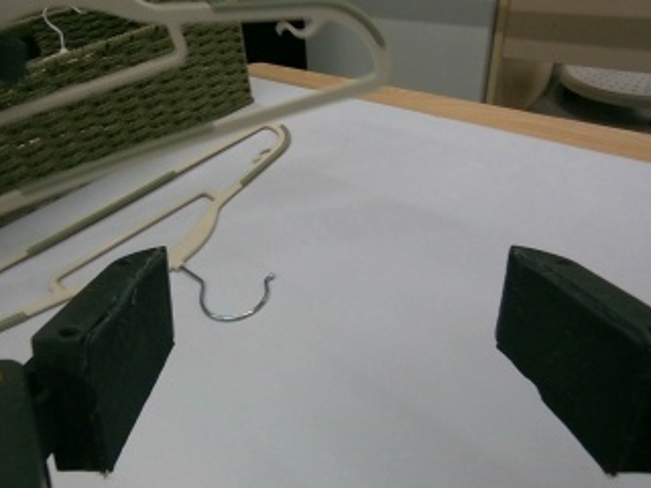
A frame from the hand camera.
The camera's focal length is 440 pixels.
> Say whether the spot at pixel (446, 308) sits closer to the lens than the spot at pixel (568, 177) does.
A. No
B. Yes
B.
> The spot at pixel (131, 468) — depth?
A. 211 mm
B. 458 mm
A.
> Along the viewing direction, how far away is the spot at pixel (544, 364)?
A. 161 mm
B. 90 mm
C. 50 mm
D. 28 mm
B.
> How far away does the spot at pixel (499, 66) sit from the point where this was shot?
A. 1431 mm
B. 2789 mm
A.
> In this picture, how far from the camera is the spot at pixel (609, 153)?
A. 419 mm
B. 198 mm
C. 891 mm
A.
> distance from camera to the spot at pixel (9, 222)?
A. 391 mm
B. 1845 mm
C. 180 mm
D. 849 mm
A.
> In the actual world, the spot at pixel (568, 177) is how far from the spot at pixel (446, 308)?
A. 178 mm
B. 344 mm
A.
